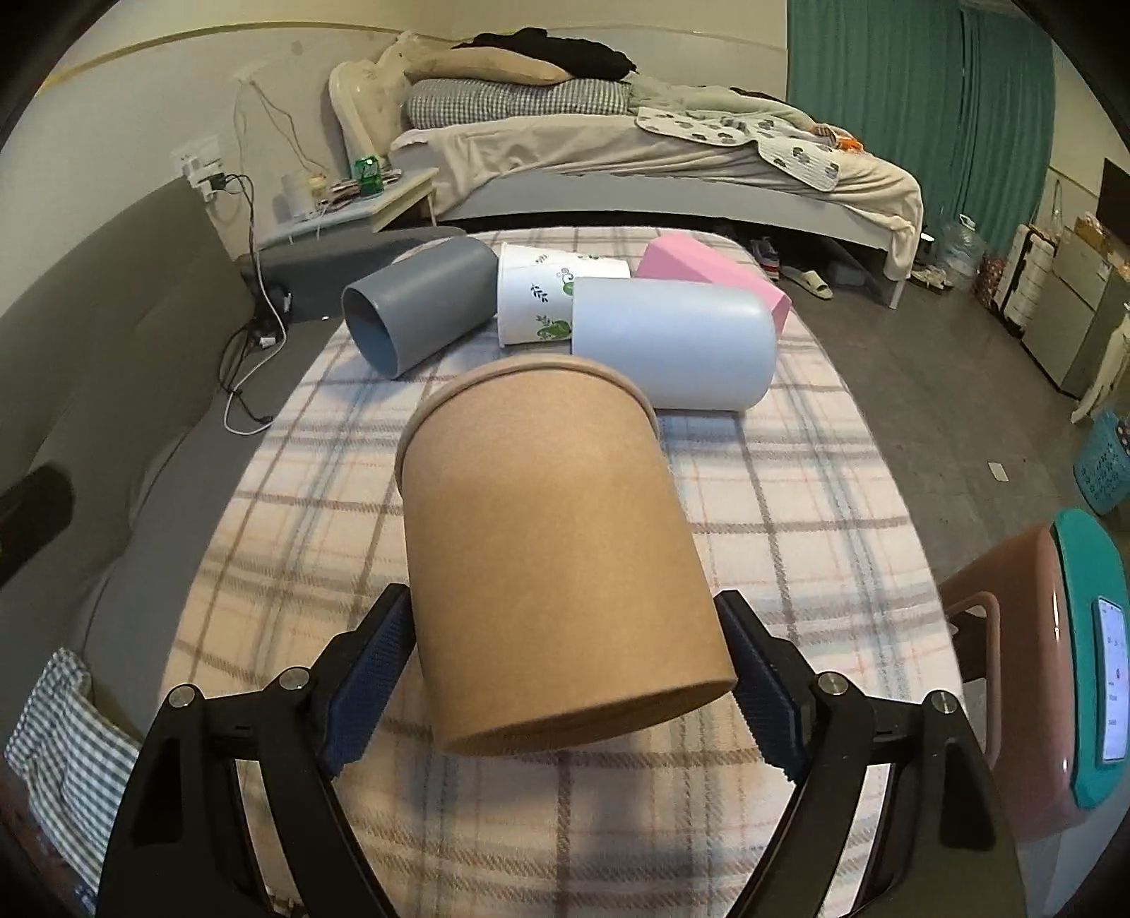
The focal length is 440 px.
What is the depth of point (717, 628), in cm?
9.0
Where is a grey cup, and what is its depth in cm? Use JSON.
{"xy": [417, 304], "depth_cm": 24.2}
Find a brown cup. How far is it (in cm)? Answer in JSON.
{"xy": [566, 619], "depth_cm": 7.7}
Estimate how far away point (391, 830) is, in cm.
10.8
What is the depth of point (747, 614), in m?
0.094
